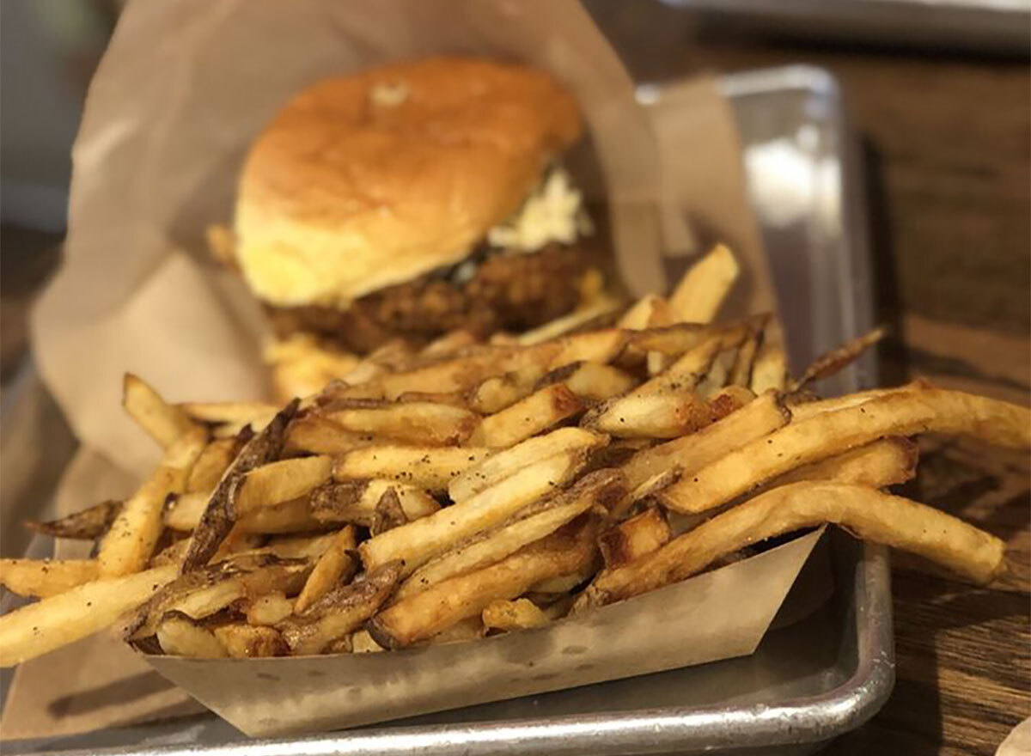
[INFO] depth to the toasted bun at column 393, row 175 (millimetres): 502
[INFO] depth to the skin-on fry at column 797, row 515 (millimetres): 360
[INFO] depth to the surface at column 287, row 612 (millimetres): 370
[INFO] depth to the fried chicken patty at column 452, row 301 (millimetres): 497
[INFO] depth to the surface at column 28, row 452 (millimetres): 496
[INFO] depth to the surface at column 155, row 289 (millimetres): 539
